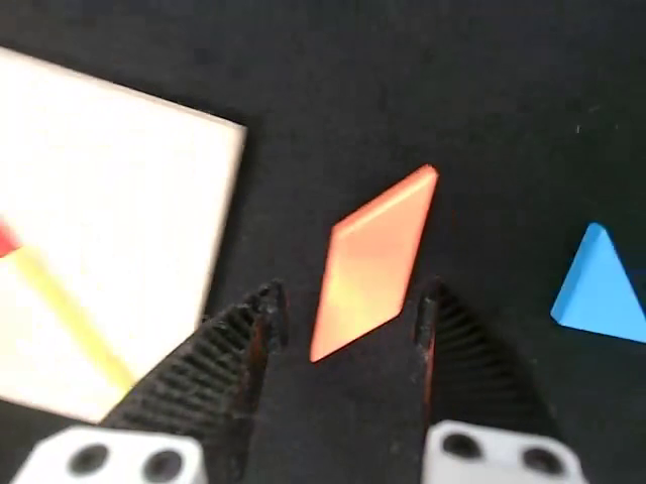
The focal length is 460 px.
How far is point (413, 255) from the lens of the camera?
0.483 ft

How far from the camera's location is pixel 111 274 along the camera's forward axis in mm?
153

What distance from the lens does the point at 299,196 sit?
0.15m

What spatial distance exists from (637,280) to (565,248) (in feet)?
0.10

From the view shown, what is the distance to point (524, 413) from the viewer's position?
0.08 metres

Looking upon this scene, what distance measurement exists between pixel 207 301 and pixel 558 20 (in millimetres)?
137

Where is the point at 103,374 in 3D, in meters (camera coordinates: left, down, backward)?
(0.077, 0.050, -0.166)

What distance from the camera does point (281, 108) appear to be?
0.445ft

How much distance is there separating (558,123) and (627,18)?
32 mm

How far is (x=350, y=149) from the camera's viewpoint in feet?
0.46

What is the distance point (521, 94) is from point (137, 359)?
6.06 inches

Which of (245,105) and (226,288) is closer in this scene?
(245,105)

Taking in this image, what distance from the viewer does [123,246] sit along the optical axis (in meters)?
0.15

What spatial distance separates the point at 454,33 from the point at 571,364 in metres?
0.12

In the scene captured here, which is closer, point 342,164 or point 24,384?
point 342,164

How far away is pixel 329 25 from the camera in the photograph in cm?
12.8

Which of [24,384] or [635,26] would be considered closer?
[635,26]

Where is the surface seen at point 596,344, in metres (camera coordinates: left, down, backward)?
(-0.100, 0.039, -0.166)

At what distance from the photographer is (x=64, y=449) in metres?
0.07

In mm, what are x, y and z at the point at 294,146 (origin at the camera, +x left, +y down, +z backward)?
(7, -27, -140)

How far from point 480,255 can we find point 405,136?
48mm
